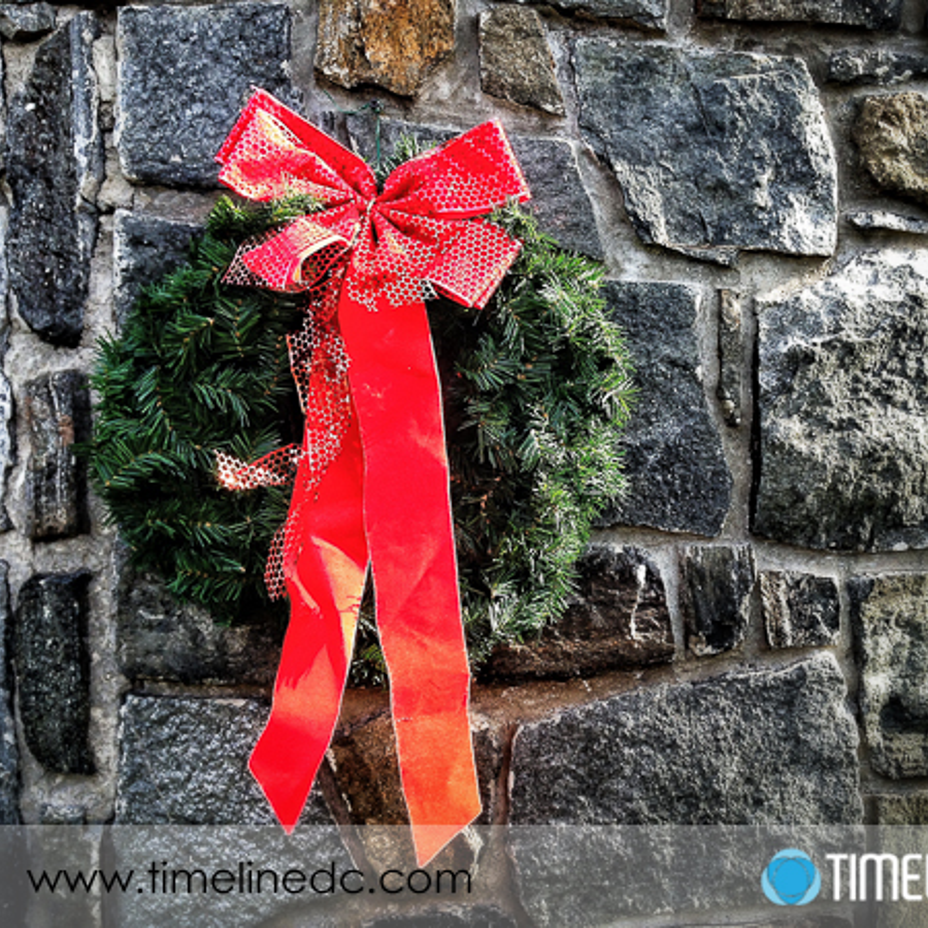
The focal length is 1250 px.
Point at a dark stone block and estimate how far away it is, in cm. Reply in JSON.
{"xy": [56, 182], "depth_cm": 122.3}
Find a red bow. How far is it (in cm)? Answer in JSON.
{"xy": [372, 456], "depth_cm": 107.7}
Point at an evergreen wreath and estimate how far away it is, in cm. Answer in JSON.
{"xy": [248, 409], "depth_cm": 110.1}
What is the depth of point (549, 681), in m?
1.30
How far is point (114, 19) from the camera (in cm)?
124.0
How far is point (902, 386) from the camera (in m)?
1.38
